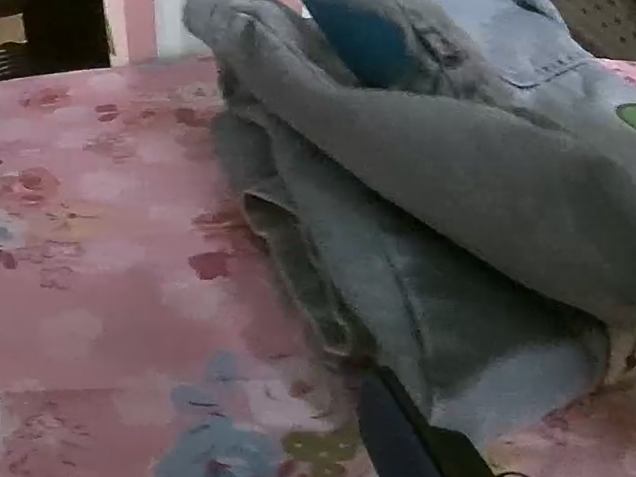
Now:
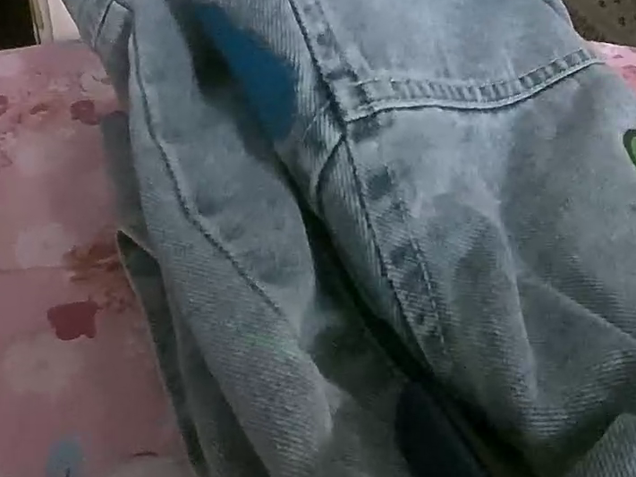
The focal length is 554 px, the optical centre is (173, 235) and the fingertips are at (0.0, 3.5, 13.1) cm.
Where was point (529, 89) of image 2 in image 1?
[542, 76]
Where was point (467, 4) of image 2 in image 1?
[491, 23]
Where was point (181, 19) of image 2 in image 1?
[294, 21]
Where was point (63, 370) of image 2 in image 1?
[209, 301]
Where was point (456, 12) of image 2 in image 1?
[484, 28]
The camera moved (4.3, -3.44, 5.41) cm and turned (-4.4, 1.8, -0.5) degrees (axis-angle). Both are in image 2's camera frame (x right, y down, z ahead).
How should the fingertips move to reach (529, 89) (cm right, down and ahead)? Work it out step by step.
In image 1: (542, 76)
Lens distortion: too large to triangulate
Depth by eye ≈ 14.2 cm
Right of the camera ≈ 11.1 cm
Down from the camera ≈ -4.5 cm
Offset = (right, down, depth) − fingertips = (11.1, -4.5, 14.2) − (0.0, 3.5, 13.1) = (11.1, -8.0, 1.1) cm
Between the fingers? no
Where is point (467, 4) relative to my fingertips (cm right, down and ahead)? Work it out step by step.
In image 1: (491, 23)
Lens distortion: too large to triangulate
Depth by eye ≈ 15.6 cm
Right of the camera ≈ 9.9 cm
Down from the camera ≈ -7.8 cm
Offset = (right, down, depth) − fingertips = (9.9, -7.8, 15.6) − (0.0, 3.5, 13.1) = (9.9, -11.3, 2.5) cm
Between the fingers? no
